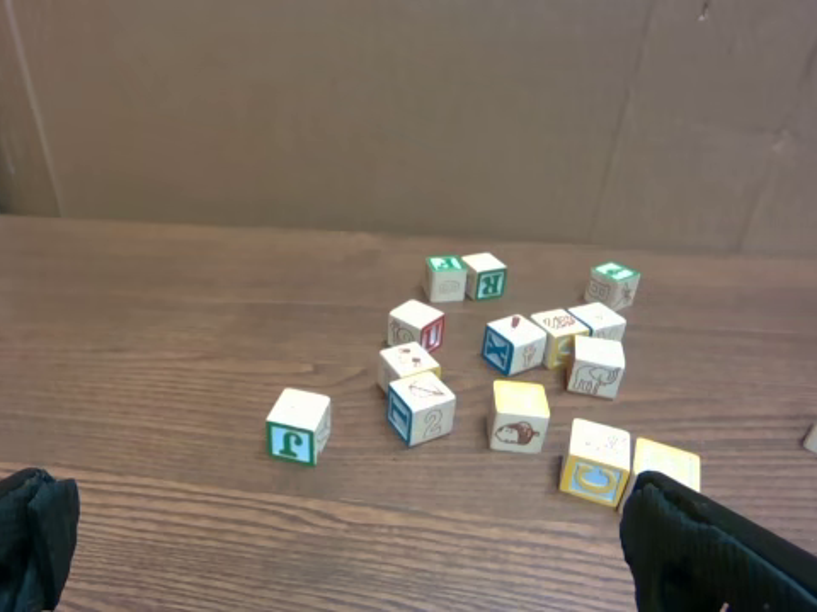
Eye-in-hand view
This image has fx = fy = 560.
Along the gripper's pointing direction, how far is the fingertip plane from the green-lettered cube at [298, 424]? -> 18.0 centimeters
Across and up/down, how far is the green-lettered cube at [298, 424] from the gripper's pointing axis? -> Left: 1.6 centimeters, down: 12.4 centimeters
